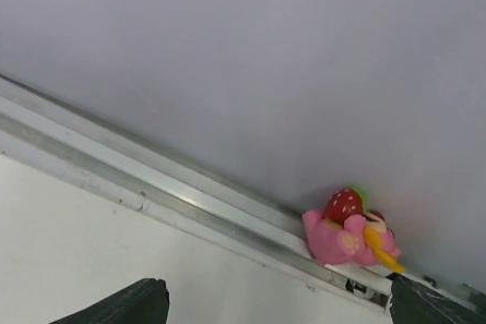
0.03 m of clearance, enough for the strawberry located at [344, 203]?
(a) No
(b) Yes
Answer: b
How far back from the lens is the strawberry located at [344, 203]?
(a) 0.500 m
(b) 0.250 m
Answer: b
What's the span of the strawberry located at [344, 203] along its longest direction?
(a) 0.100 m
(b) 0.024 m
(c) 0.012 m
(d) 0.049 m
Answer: b
